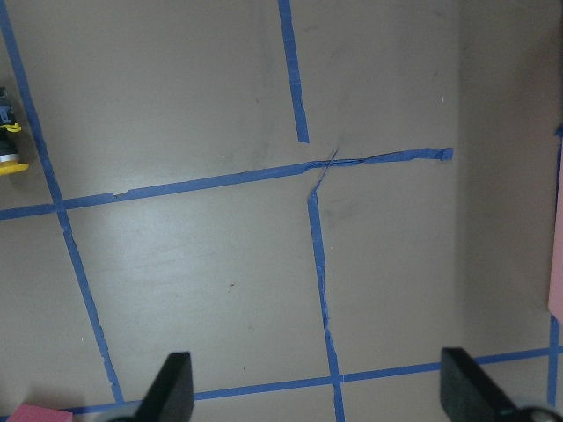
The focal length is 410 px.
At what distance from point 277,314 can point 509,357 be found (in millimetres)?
254

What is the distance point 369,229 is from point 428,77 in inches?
5.82

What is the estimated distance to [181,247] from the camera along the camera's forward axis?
405 millimetres

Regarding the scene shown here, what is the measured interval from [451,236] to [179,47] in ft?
1.009

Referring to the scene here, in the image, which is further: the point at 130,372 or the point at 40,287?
the point at 130,372

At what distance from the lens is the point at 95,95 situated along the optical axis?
1.201 feet

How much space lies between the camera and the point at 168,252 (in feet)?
1.335

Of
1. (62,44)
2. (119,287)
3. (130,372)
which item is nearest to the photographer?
(62,44)

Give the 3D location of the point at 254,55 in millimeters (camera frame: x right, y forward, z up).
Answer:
(-24, 355, 136)

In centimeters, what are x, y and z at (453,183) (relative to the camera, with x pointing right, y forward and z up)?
(16.1, 38.4, 2.7)

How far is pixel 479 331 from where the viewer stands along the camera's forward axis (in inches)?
16.84

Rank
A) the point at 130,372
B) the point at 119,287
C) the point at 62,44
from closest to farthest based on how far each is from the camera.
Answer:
1. the point at 62,44
2. the point at 119,287
3. the point at 130,372

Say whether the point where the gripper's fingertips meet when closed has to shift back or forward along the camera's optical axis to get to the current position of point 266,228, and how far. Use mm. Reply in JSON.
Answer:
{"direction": "forward", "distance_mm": 238}

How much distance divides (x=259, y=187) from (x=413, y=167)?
14.4cm

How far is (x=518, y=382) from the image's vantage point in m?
0.445

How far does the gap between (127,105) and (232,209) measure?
134 millimetres

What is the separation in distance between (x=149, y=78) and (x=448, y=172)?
0.285 meters

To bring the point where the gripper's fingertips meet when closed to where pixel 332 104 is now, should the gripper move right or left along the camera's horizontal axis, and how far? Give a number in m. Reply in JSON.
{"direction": "right", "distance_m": 0.032}

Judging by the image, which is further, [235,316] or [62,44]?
[235,316]

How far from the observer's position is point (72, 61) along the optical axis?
358 mm

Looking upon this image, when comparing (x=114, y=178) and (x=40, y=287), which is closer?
(x=114, y=178)

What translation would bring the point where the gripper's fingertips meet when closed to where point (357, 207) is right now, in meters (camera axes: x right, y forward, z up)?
(0.060, 0.231, 0.063)

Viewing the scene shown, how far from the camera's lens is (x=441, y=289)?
41.5cm

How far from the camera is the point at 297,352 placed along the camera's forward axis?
0.437 meters

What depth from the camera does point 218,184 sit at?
0.387 m

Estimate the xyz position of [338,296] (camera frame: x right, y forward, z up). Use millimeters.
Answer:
(57, 418, -86)

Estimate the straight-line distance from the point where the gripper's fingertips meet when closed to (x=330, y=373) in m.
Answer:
0.309
